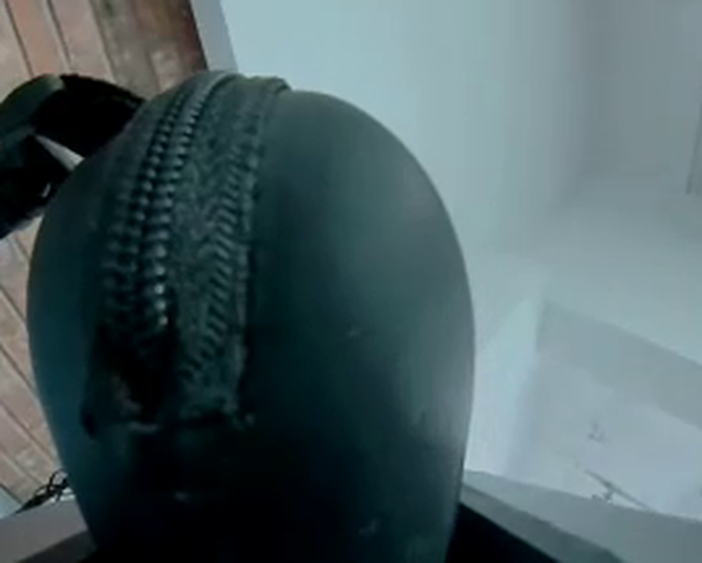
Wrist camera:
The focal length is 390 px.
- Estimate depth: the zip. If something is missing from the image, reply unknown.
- about 4.5cm
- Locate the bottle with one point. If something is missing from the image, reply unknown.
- unknown
